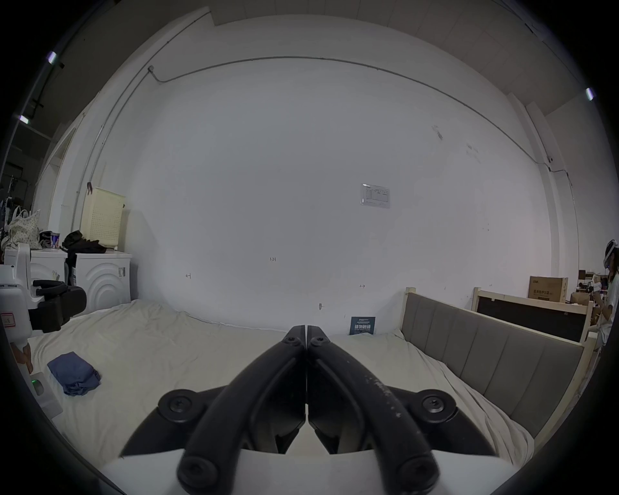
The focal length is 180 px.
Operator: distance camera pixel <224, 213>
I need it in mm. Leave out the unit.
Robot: 1181
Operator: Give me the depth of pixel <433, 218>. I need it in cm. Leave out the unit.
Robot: 122.2
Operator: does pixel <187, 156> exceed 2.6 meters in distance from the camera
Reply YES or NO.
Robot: NO.
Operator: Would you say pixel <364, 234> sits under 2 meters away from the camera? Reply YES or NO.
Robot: YES.
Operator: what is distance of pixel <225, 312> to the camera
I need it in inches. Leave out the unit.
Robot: 44.7
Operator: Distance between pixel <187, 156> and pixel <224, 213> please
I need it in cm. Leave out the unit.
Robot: 68.1
